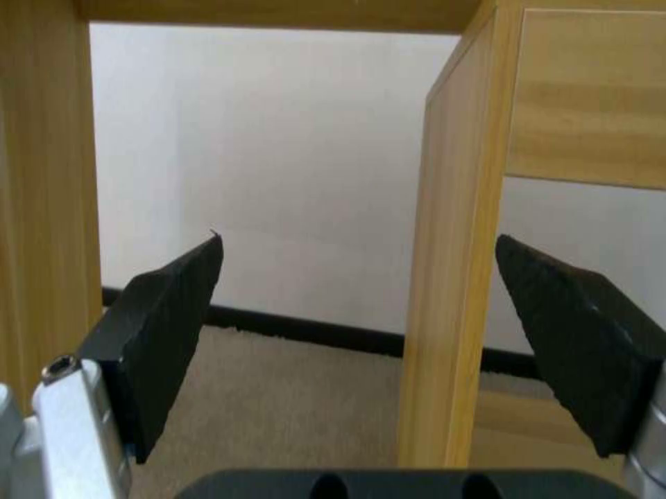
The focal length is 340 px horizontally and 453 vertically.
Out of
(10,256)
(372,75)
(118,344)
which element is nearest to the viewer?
(118,344)

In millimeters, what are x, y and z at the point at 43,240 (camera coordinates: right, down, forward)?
(-561, -13, 643)

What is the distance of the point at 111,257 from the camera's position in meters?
1.061

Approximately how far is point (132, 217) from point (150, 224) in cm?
6.0

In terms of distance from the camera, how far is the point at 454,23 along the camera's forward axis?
0.461 m

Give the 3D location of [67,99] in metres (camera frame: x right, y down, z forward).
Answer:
(-0.527, -0.222, 0.660)

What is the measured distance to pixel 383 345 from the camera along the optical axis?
956 mm

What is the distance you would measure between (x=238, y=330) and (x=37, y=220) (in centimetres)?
52.5

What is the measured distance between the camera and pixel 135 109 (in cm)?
97.2

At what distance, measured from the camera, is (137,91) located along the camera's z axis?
0.961 metres

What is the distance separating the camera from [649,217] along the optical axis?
800 mm

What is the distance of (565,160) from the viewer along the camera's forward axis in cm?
22.9

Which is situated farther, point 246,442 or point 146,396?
point 246,442

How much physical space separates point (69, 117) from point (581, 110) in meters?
0.837

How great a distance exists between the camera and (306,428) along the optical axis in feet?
2.354

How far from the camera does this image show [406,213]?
0.891 m

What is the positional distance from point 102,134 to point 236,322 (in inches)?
22.97

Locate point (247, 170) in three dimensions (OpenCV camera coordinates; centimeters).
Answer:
(-24.3, -16.4, 94.5)

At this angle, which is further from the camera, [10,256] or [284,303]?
[284,303]

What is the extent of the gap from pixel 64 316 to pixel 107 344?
2.704 feet

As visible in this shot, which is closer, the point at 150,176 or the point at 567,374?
the point at 567,374

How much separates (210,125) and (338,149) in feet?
1.204

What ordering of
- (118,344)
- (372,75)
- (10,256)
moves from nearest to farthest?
(118,344), (10,256), (372,75)
